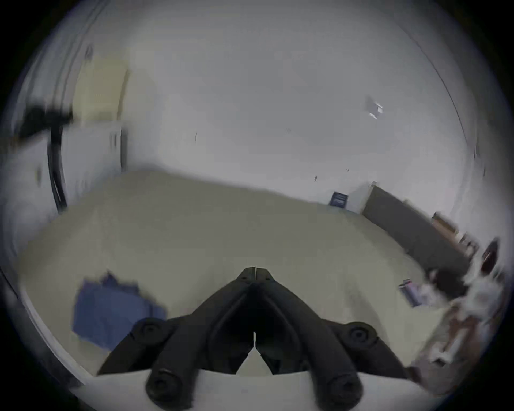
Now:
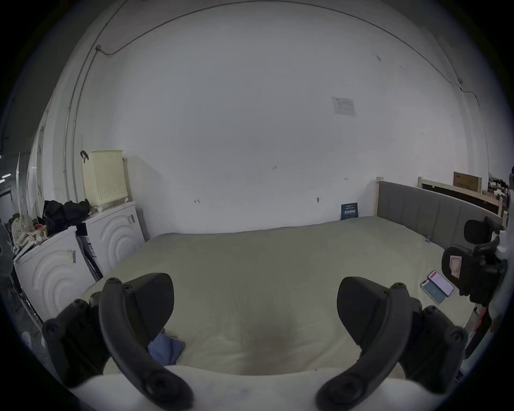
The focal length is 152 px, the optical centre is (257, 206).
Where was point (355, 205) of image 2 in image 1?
[346, 197]
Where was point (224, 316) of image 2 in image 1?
[214, 274]
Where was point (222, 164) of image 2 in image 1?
[235, 107]
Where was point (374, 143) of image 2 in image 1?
[382, 152]
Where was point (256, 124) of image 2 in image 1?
[286, 83]
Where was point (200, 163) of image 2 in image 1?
[211, 98]
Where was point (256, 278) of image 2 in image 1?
[249, 235]
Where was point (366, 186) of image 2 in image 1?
[361, 185]
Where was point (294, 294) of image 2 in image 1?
[290, 262]
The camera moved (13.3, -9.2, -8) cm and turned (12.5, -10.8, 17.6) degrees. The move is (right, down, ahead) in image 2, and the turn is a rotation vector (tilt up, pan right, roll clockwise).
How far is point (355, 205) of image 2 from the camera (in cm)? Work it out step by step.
Same point in image 1: (346, 197)
Lens distortion: too large to triangulate
Estimated depth ≈ 117.3 cm
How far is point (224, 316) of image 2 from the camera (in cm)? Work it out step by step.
Same point in image 1: (214, 274)
Lens distortion: too large to triangulate
Estimated depth ≈ 41.4 cm
